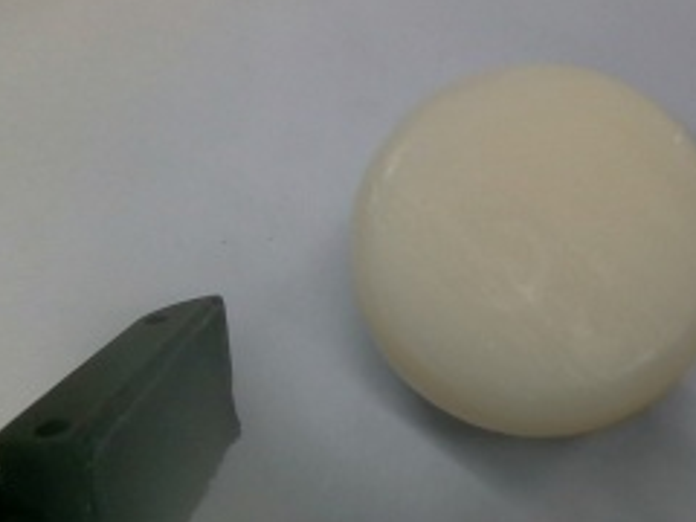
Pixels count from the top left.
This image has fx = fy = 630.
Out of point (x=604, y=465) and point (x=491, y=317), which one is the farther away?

point (x=604, y=465)

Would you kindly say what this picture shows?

The picture shows a smooth, round, cream-coloured object, which looks rather like a bar of soap, with a dark gripper finger at the lower left.

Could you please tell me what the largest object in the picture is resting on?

The round cream object is resting on a plain, pale surface.

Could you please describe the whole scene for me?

A smooth, rounded cream object sits on a plain greyish-white surface, slightly cut off by the right edge of the view. A dark gripper finger with small holes along its edge reaches in from the lower left. The lighting is dim, and a soft shadow falls beneath the round object.

